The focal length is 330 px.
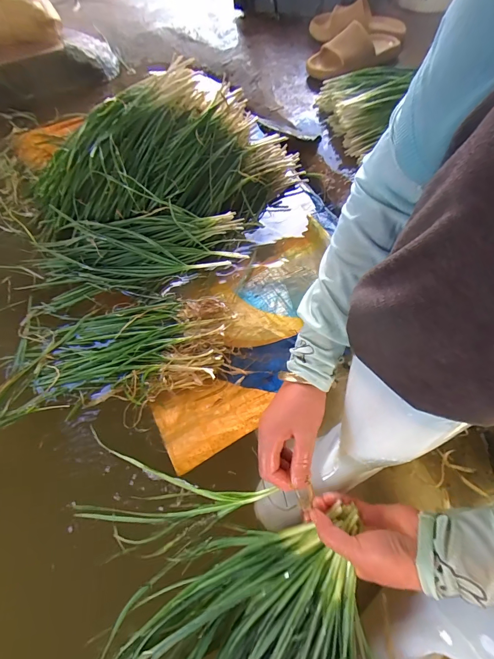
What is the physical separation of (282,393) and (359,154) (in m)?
0.575

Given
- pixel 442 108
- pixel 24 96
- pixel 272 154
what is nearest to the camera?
pixel 442 108

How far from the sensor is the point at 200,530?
1.363 ft

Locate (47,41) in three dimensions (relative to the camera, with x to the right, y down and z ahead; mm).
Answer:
(-552, -798, 919)

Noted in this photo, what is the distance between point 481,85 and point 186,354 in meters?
0.453

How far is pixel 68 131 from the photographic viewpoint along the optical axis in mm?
875

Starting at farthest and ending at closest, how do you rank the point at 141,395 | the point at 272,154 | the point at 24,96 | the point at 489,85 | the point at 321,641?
1. the point at 24,96
2. the point at 272,154
3. the point at 141,395
4. the point at 321,641
5. the point at 489,85

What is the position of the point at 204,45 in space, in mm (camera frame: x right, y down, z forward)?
(-133, -892, 1043)

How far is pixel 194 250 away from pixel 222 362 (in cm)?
22.4

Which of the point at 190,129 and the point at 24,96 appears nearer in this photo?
the point at 190,129

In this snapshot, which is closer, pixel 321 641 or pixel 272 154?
pixel 321 641

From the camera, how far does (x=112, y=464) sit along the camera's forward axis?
0.454 m

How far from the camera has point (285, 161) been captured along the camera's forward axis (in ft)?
2.313

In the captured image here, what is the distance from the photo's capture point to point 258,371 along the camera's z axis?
20.32 inches

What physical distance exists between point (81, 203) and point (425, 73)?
604 mm

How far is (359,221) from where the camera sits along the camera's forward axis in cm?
32.7

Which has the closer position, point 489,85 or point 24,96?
point 489,85

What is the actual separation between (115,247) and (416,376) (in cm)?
56.5

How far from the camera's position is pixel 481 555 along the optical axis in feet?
0.870

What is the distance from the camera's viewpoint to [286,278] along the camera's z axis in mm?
612

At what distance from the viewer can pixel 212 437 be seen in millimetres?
465

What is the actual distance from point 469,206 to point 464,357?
3.46 inches

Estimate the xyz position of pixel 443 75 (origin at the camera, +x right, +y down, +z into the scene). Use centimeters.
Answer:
(11.8, -15.2, 19.9)
